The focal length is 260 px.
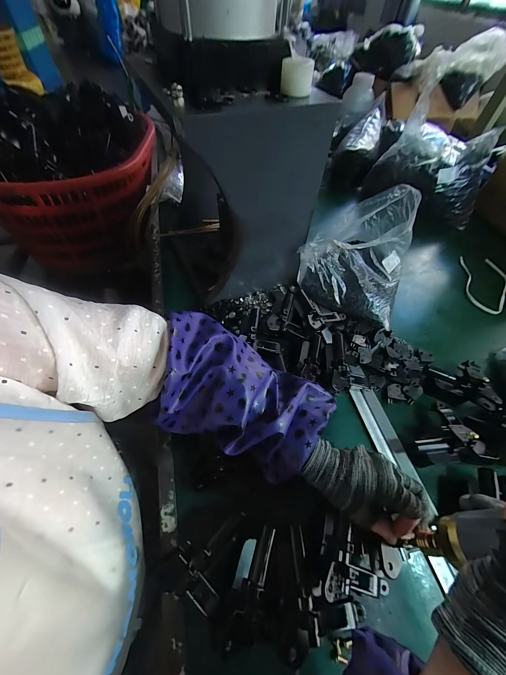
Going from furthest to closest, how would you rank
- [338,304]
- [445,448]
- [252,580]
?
[338,304] → [445,448] → [252,580]

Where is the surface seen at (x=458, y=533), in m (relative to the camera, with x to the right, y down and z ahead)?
(0.156, 0.149, 0.196)

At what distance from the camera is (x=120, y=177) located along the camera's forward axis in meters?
0.666

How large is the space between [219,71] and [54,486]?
0.413 m

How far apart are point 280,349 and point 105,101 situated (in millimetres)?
1056

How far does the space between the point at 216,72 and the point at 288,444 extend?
0.398m

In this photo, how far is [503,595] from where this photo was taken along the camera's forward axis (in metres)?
0.139

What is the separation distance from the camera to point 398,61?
1.087 metres

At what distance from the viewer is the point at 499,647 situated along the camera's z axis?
5.57 inches

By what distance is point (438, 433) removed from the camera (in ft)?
1.120

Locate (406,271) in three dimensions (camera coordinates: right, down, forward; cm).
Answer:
(34.0, -14.5, 56.9)

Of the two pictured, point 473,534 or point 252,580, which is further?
point 252,580

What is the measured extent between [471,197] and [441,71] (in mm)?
525

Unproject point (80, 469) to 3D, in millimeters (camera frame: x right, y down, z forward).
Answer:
(-141, 108, 211)

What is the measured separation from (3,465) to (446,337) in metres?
0.641

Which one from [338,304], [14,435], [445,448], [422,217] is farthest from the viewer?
[422,217]

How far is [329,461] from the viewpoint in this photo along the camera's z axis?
266 millimetres

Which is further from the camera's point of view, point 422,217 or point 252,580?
point 422,217

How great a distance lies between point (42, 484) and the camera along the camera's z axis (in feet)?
0.585

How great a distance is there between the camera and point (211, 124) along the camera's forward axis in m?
0.308

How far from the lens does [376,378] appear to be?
0.413 m

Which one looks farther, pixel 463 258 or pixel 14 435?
pixel 463 258

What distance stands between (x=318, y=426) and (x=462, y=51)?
4.356 ft
